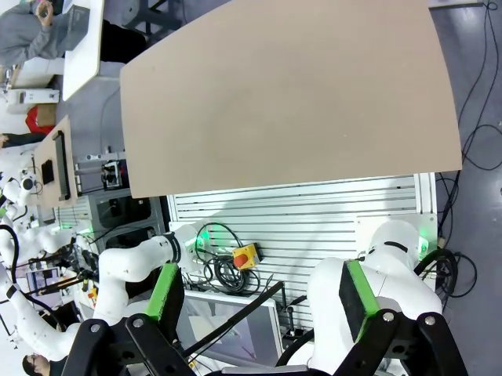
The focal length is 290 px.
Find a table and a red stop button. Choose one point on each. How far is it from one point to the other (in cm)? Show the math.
Table: at (290, 87), depth ≈ 70.2 cm
Red stop button: at (245, 254), depth ≈ 96.2 cm
Gap across the image ≈ 50.1 cm
Depth gap = 96.2 − 70.2 = 26.0 cm
Distance = √(gap across the image² + depth gap²) = √(50.1² + 26.0²) = 56.4 cm
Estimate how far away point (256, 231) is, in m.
0.996
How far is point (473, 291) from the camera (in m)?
1.156
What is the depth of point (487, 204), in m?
1.089
